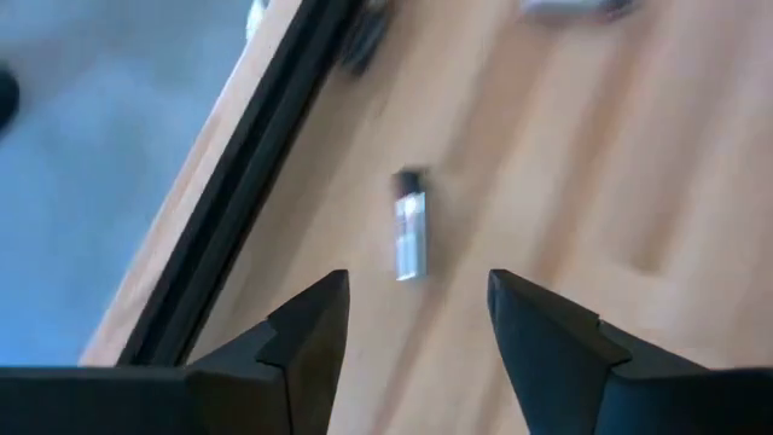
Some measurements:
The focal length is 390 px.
**Which way should you move, and how far in each direction, so you point directly at the black frame rail seen at [260, 181]? Measure in cm. No need to be exact.**
7 cm left; 1 cm up

**what depth is the silvery battery seen at [411, 237] at
Measure in cm. No need to be exact.**
18 cm

**Distance from the jaw tips to the black frame rail seen at [260, 181] along the approach axis? Measure in cm. No need to be exact.**
7 cm

